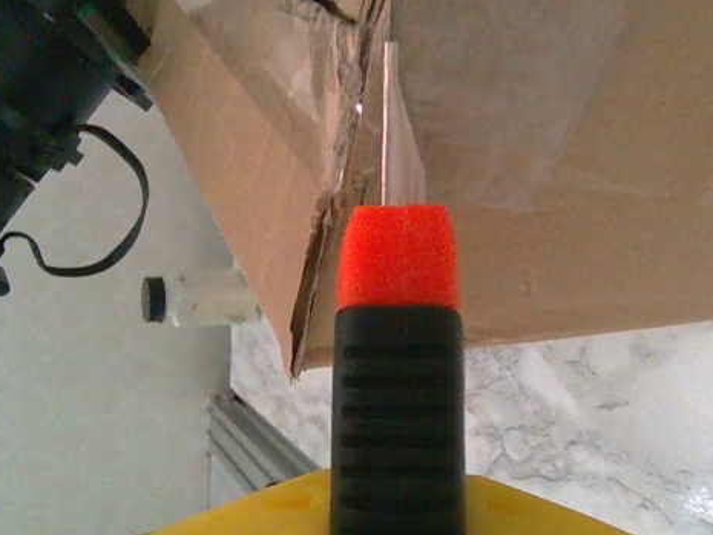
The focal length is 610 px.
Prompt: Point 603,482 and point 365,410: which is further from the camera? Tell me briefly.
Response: Of point 603,482 and point 365,410, the more distant from the viewpoint is point 603,482.

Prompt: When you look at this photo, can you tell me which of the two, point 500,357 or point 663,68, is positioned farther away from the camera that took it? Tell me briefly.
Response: Between point 500,357 and point 663,68, the object deeper in the scene is point 500,357.

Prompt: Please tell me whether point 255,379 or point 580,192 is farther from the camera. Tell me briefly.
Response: Of point 255,379 and point 580,192, the one sitting further away is point 255,379.

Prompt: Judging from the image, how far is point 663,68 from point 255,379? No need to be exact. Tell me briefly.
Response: Taking depth into account, point 663,68 and point 255,379 are 551 millimeters apart.

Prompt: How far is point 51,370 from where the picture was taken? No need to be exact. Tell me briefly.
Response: Point 51,370 is at a depth of 664 millimeters.

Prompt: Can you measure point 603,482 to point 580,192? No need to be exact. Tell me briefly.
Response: Taking depth into account, point 603,482 and point 580,192 are 168 millimeters apart.

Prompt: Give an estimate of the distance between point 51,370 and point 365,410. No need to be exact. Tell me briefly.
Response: distance from point 51,370 to point 365,410 is roughly 687 millimeters

